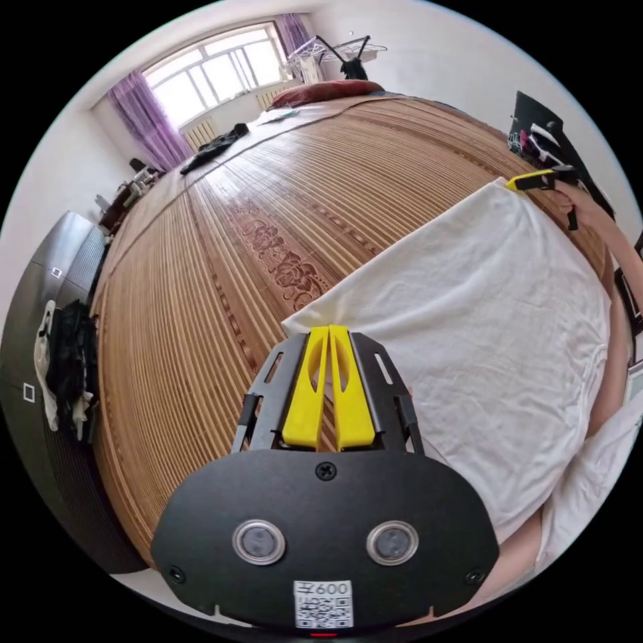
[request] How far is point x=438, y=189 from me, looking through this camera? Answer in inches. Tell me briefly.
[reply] The camera is separated from point x=438, y=189 by 10.8 in.
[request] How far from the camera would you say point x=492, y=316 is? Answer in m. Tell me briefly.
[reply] Seen from the camera, point x=492, y=316 lies at a depth of 0.188 m.
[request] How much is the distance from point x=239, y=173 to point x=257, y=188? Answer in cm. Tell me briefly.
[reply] The distance from point x=239, y=173 to point x=257, y=188 is 19.0 cm.
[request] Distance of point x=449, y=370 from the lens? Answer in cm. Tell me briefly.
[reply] From the lens, point x=449, y=370 is about 17.9 cm away.
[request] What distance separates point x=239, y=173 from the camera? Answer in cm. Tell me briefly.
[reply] From the lens, point x=239, y=173 is about 44.7 cm away.
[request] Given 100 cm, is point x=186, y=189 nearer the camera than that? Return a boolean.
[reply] true
